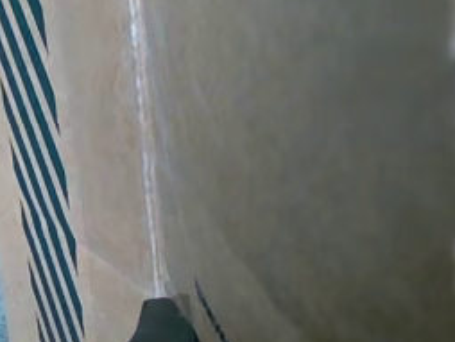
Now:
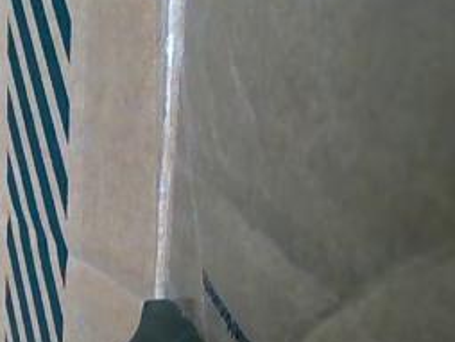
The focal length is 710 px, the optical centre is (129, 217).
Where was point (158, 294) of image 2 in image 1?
moved
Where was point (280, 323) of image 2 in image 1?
moved
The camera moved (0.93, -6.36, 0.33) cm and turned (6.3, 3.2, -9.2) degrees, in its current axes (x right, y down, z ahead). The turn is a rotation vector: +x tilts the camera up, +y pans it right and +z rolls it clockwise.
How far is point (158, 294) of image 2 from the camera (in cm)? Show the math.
Match in image 1: it moved, so can't triangulate
Depth by eye: about 11.3 cm
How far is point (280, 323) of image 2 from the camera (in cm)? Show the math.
Match in image 1: it moved, so can't triangulate
Depth by eye: about 7.0 cm
